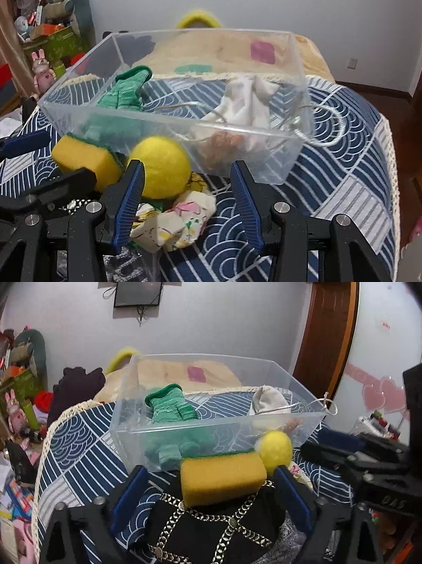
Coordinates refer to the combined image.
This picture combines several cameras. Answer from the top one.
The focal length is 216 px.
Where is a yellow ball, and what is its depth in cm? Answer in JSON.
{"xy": [162, 167], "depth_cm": 14.5}
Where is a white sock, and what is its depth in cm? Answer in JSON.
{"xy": [244, 102], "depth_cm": 17.6}
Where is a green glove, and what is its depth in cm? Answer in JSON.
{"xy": [126, 92], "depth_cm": 24.4}
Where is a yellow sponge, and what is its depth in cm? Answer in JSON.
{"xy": [84, 158], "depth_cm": 15.1}
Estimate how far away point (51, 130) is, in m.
0.280
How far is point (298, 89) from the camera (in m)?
0.163
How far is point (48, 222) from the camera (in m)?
0.067
